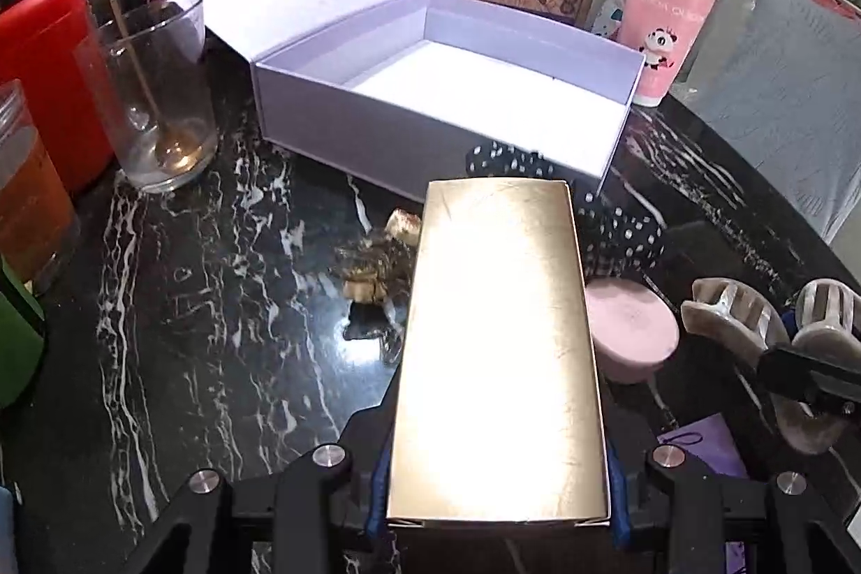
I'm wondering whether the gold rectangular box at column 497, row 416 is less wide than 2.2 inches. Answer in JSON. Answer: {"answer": true}
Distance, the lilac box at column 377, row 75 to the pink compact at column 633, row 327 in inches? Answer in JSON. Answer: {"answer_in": 11}
